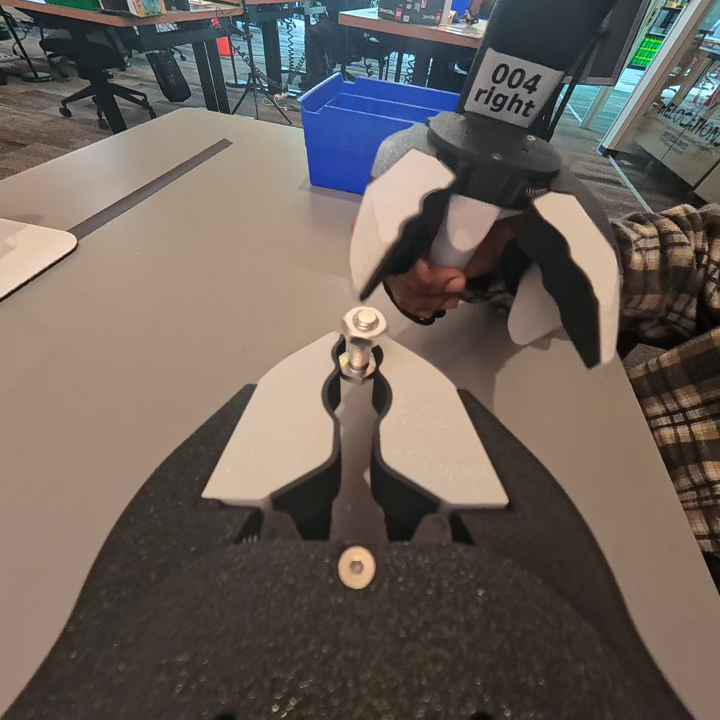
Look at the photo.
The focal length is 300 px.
Prompt: Which one's nearer, the silver bolt located at 357,356 or the grey table located at 175,311?
Response: silver bolt

Prompt: Find the distance between the silver bolt located at 357,356 and the grey table located at 175,311. (Unit: m) A rough figure will do.
Response: 0.25

Prompt: Depth of the blue bin located at 350,128 from the viewer (m)? A rough figure will do.
Response: 0.39

